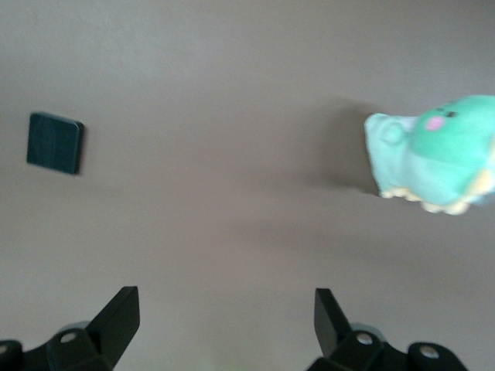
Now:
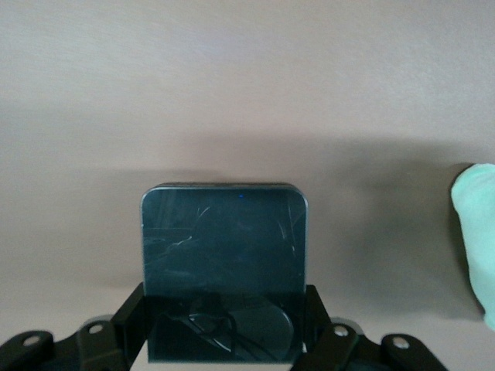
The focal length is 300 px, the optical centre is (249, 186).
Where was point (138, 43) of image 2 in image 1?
[239, 46]
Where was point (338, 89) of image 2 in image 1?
[318, 73]
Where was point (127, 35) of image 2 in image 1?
[235, 42]
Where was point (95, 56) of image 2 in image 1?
[221, 49]
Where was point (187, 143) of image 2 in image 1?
[253, 89]
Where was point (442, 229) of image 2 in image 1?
[362, 144]
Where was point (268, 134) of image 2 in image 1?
[287, 89]
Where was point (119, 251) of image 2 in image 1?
[215, 135]
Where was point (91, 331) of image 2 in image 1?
on the gripper
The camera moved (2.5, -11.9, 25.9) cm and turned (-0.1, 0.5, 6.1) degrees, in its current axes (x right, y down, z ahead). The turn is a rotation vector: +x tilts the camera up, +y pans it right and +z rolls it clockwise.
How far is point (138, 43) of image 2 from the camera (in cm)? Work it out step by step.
Same point in image 1: (239, 46)
Lens distortion: small
Without the rotation = (239, 46) rotated by (0.1, -0.5, -6.1) degrees = (222, 47)
Disparity in x = 222 − 138 = 84 px
Pixels from centre = 222 − 249 = -27 px
Depth = (focal length × move right − pixels from centre × move ahead) ÷ disparity = (300 × 2.5 − (-27) × 25.9) ÷ 84 = (750 − (-699.3)) ÷ 84 = 1449.3 ÷ 84 = 17.3 cm
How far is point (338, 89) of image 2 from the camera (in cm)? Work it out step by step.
Same point in image 1: (318, 73)
Lens distortion: small
Without the rotation = (318, 73) rotated by (0.1, -0.5, -6.1) degrees = (303, 66)
Disparity in x = 303 − 338 = -35 px
Pixels from centre = 303 − 249 = 54 px
Depth = (focal length × move right − pixels from centre × move ahead) ÷ disparity = (300 × 2.5 − 54 × 25.9) ÷ (-35) = (750 − 1398.6) ÷ (-35) = -648.6 ÷ (-35) = 18.5 cm
